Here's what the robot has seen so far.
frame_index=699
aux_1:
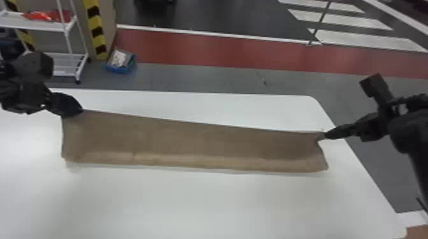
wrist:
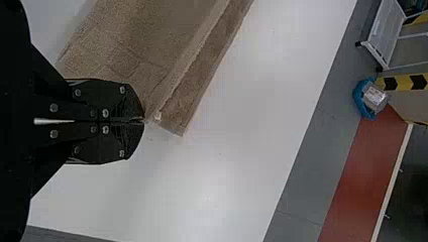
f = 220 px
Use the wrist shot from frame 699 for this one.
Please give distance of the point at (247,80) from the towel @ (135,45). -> Approximately 17.5 centimeters.
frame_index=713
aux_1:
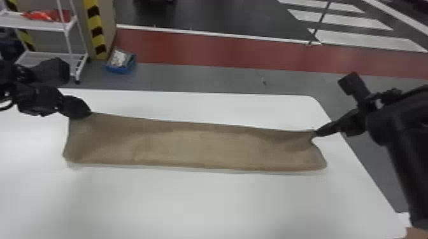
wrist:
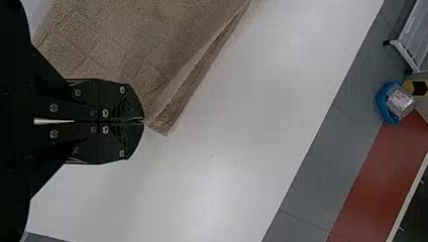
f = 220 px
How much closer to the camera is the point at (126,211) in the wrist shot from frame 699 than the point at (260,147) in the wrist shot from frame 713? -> 5.2 centimeters.
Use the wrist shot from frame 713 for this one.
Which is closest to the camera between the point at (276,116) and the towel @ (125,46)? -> The towel @ (125,46).
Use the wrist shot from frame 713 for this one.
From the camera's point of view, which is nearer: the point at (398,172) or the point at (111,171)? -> The point at (111,171).
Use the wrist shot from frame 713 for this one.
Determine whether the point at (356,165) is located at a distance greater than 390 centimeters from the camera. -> No.
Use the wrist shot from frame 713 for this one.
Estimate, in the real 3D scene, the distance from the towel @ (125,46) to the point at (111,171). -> Approximately 14.4 centimeters.
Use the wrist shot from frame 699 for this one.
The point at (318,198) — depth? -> Approximately 174.1 centimeters.
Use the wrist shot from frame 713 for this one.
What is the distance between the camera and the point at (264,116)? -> Approximately 33.0 centimeters.
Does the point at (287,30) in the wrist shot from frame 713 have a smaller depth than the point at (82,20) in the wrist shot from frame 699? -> No.
